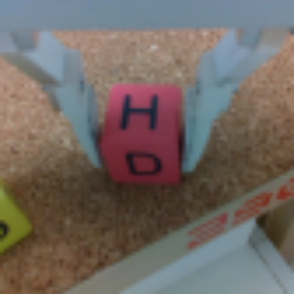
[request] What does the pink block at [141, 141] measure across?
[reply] 34 mm
